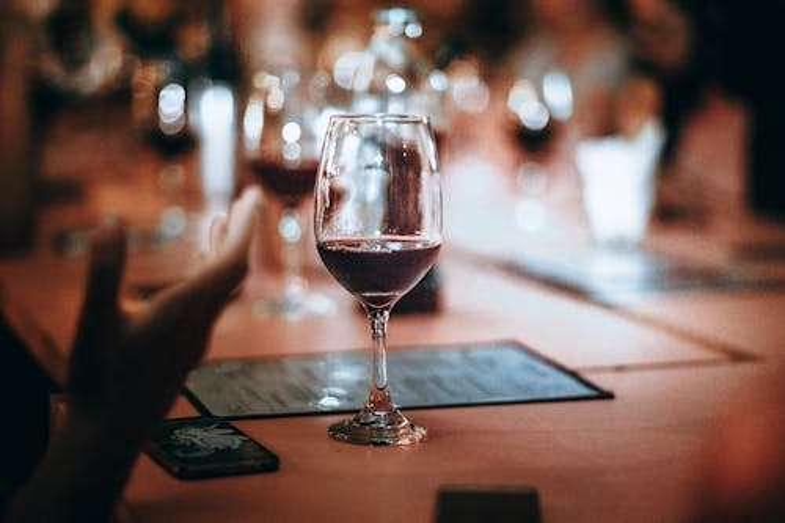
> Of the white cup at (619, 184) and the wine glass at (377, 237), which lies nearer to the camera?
wine glass
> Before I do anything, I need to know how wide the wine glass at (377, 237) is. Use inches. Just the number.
2.8
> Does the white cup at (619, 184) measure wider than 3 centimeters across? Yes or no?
yes
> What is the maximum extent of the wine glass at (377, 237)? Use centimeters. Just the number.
19.0
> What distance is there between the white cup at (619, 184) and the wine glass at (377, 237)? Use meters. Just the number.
0.975
